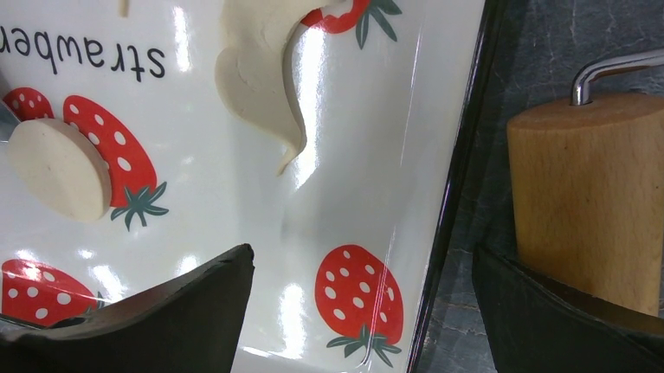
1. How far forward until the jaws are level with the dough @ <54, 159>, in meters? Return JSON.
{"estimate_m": 0.050}
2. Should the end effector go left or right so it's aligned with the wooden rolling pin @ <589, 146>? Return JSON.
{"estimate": "right"}
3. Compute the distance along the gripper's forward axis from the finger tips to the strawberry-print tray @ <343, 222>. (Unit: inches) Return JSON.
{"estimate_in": 0.5}
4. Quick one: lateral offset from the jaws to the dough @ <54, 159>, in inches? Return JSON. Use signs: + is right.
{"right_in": -5.8}
